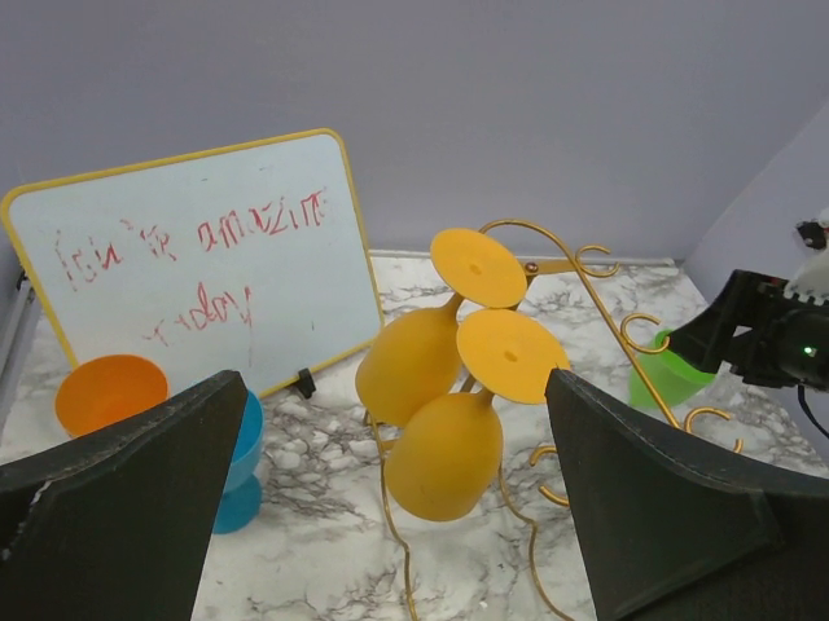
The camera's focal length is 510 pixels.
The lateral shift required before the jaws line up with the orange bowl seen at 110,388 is twenty-seven centimetres to the left.
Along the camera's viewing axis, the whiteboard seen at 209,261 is fifty-four centimetres out.
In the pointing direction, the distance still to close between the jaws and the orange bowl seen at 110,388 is sixteen centimetres.
